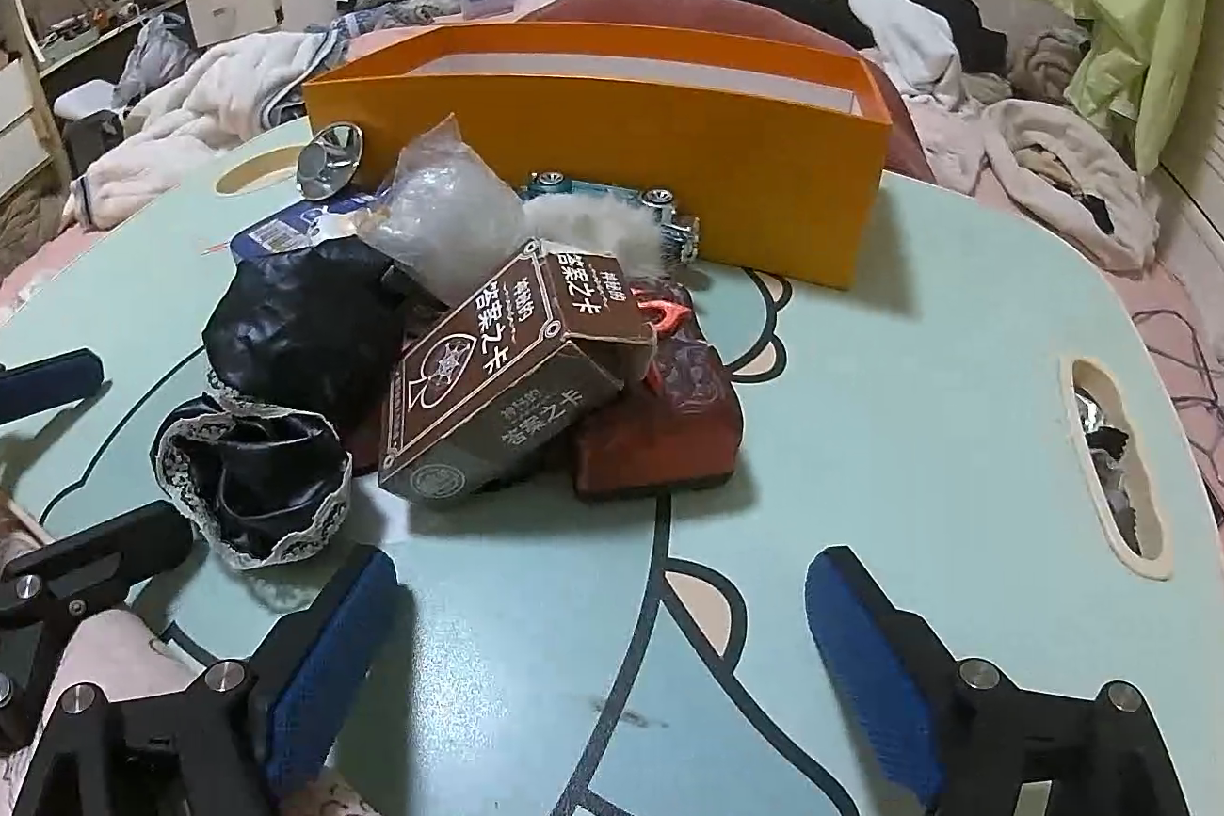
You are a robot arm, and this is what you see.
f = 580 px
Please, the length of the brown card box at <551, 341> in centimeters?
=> Around 7.0 cm
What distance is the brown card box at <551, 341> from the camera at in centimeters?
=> Around 10.6 cm
